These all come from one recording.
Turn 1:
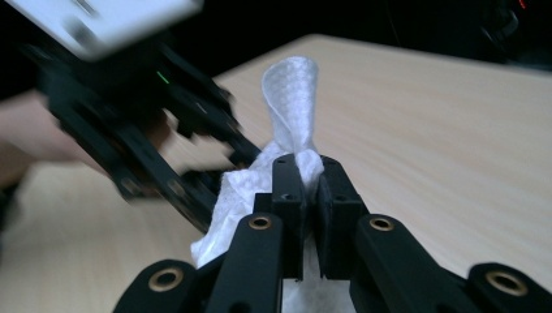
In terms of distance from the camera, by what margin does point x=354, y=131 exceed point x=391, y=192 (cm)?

8.1

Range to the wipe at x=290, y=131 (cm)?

10.8

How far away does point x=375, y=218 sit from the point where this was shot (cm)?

7.0

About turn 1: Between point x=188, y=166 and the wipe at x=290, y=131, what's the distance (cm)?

26.2

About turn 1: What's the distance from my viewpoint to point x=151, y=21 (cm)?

12.8

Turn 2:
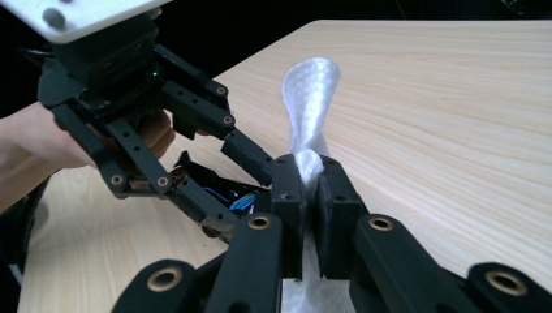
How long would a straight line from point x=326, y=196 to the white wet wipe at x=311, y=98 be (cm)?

5.8

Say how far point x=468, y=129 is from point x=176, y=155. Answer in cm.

32.0

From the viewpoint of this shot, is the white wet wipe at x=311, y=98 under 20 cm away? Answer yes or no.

Yes.

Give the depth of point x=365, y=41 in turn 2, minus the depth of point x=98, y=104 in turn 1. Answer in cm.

30.0

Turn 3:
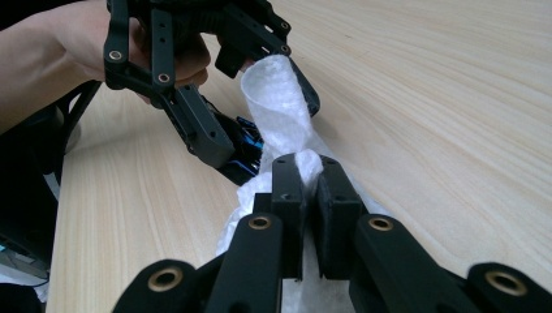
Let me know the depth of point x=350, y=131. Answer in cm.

22.4

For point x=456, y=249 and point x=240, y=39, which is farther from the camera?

point x=240, y=39

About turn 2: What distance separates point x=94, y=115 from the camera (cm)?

15.3

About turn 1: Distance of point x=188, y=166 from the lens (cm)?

34.5

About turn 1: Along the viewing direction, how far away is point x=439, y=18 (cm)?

136.3

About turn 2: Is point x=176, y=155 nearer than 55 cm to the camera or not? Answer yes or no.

Yes.

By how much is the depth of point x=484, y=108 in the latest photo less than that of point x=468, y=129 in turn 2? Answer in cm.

3.4

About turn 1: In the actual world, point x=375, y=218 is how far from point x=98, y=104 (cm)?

14.9

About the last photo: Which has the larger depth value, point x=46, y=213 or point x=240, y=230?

point x=46, y=213

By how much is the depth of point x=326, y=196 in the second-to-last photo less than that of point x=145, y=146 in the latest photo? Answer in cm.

20.8

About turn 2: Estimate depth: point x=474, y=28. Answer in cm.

36.6

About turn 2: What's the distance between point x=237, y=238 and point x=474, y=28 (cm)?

44.4

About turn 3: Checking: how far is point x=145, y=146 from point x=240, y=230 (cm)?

25.4

